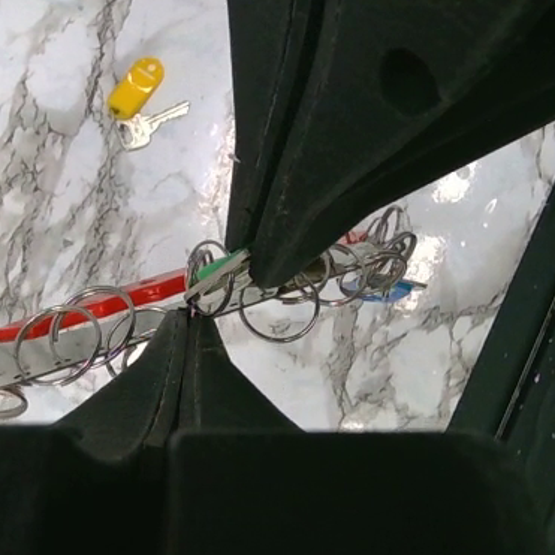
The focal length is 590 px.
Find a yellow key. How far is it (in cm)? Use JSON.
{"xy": [133, 90], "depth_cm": 39.5}
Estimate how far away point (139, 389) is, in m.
0.094
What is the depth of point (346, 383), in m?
0.377
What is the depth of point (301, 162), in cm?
9.4
